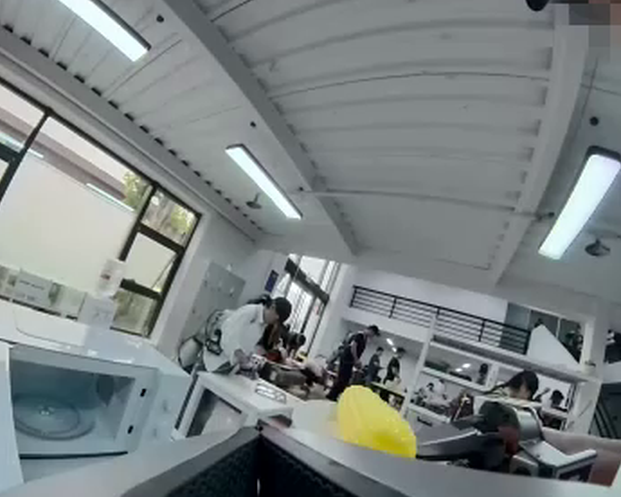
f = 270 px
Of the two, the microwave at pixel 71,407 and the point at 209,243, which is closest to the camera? The microwave at pixel 71,407.
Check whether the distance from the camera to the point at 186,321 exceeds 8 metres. No.
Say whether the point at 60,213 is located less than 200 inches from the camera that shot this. Yes.
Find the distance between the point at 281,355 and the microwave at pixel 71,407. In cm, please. 454.4 centimetres.
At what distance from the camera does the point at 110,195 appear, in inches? 113.9 inches.
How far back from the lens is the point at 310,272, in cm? 546.4 centimetres.
